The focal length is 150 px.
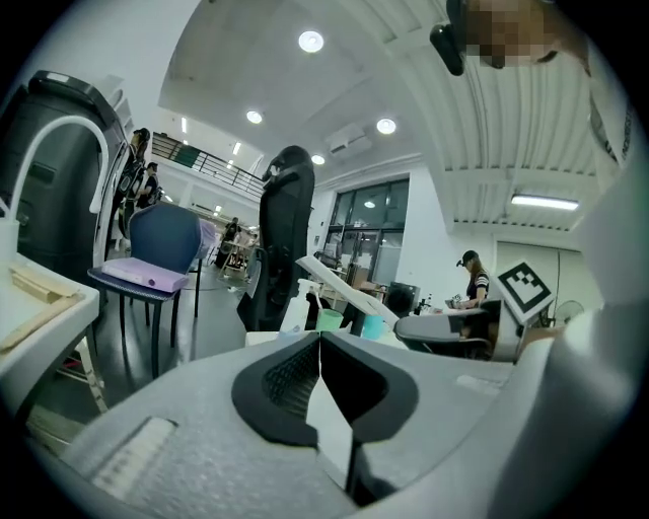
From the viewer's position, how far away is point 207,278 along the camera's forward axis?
2270 millimetres

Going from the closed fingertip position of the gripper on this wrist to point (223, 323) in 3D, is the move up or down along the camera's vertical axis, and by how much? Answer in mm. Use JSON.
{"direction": "down", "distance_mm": 519}

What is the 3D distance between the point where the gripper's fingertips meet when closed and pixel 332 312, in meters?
0.34

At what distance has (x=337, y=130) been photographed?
142.87 inches

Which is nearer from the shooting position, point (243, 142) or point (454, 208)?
point (454, 208)

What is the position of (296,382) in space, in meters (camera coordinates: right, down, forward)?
(-0.014, 0.073, 0.074)

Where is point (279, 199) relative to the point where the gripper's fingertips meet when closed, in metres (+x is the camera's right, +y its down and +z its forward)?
(-0.177, -0.291, 0.484)

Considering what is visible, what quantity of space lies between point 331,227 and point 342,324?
18.588ft

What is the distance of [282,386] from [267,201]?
75.4 centimetres

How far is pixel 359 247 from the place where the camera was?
16.467 ft

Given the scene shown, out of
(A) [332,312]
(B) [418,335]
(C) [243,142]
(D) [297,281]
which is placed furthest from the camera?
(C) [243,142]

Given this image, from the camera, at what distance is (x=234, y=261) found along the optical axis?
3.33 m

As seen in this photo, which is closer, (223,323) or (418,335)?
(418,335)

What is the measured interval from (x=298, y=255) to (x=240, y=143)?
237.65 inches

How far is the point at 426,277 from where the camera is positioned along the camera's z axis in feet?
10.28

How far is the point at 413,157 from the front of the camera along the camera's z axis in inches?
137.20

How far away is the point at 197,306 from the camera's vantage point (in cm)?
105.1

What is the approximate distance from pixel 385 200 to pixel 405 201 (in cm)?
66.2

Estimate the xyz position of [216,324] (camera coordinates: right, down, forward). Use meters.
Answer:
(-0.854, 0.557, 1.056)

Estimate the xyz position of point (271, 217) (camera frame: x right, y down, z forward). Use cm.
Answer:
(-22.6, -18.2, 67.0)

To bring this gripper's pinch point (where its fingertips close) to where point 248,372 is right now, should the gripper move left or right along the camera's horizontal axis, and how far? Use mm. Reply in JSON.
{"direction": "left", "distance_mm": 40}

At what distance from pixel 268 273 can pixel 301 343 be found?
54.6 cm

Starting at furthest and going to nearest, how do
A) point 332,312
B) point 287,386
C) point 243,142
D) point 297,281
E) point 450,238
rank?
point 243,142 → point 450,238 → point 297,281 → point 332,312 → point 287,386

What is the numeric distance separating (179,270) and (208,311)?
76.0cm

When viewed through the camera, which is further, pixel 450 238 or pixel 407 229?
pixel 407 229

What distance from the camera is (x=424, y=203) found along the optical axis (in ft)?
11.28

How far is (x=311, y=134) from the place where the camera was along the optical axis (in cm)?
394.3
